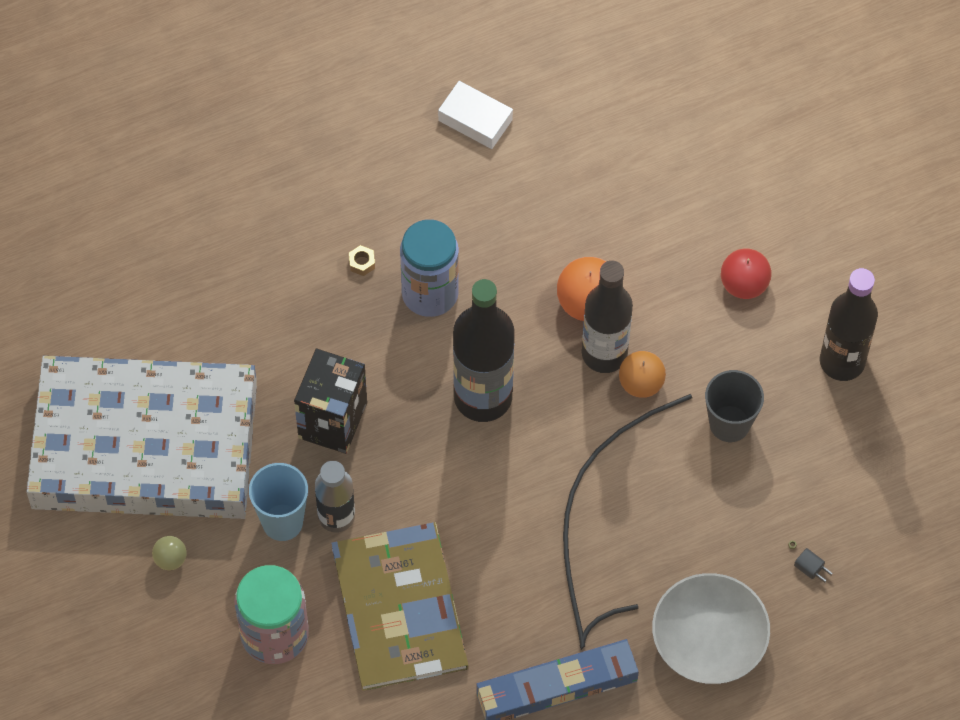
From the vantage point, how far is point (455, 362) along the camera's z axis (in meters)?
4.086

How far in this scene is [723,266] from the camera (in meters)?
4.242

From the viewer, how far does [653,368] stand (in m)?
4.167

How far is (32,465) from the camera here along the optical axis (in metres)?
4.102

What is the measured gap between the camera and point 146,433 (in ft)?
13.523

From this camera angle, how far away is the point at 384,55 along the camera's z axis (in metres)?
4.426

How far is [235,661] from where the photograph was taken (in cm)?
405.1

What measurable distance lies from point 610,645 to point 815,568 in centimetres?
28.1

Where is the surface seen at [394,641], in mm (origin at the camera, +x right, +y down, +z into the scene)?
(-106, 348, 4046)

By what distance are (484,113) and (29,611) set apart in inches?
35.46

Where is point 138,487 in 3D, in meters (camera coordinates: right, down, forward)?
(-0.427, 0.160, 4.090)

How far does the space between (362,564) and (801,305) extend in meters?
0.677

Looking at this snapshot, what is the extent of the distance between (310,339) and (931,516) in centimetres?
82.9

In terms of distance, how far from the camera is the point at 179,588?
409.2 centimetres

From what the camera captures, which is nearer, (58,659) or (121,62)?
(58,659)

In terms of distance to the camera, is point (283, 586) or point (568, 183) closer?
point (283, 586)

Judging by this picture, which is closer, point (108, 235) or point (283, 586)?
point (283, 586)
